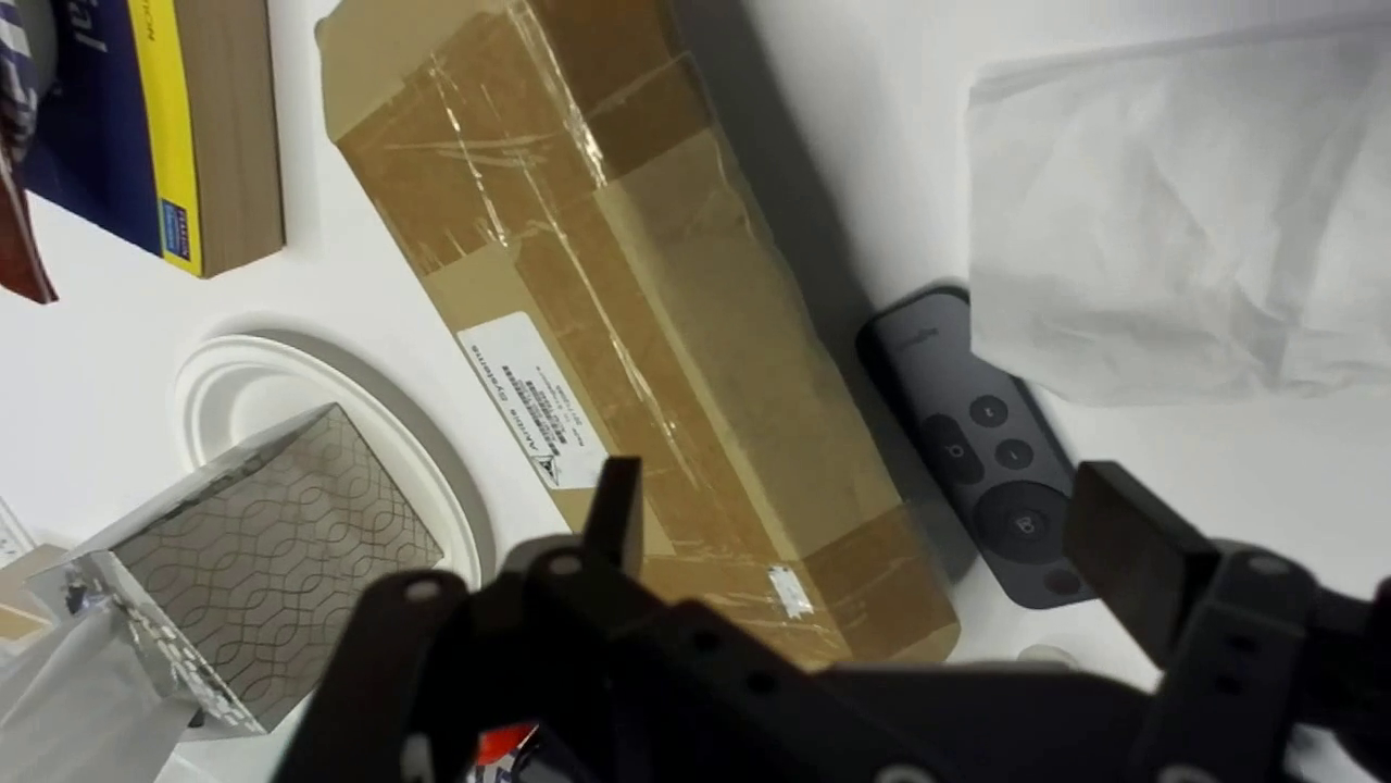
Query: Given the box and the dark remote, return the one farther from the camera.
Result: The dark remote.
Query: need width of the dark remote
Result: Approx. 48 millimeters.
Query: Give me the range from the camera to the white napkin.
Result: Approx. 240 millimeters.
